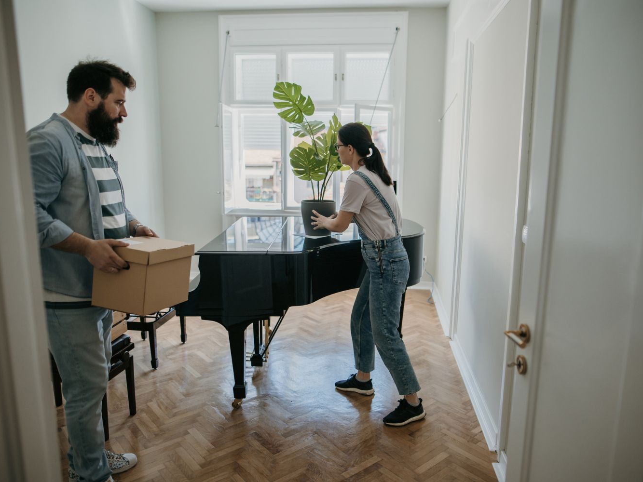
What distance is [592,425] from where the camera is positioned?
0.88m

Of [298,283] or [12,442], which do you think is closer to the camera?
[12,442]

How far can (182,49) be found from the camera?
5117mm

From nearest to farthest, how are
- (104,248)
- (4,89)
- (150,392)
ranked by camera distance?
(4,89)
(104,248)
(150,392)

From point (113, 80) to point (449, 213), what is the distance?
3058 millimetres

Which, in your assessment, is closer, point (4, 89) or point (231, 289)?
point (4, 89)

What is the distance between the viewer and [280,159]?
5.29 metres

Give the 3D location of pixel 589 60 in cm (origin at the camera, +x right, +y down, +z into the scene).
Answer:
(56, -38, 92)

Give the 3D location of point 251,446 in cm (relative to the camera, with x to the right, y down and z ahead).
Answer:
(-36, 105, 229)

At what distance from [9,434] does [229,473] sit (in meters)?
1.58

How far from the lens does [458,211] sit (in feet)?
11.2

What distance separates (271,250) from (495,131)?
139 cm

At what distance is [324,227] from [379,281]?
440mm

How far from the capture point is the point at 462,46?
3.59 m

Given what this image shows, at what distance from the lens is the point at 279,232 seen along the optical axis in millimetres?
3020

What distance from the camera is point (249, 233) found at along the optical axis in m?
2.97

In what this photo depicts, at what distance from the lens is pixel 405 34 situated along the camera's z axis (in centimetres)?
486

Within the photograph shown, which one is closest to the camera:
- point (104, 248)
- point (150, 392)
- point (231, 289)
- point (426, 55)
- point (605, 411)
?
point (605, 411)

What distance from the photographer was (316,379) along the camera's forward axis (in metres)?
3.00

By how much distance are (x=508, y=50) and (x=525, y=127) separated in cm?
59

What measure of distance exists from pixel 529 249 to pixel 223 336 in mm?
3010

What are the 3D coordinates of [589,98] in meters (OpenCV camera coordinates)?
(0.56, -0.30, 0.91)

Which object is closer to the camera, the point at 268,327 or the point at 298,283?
the point at 298,283
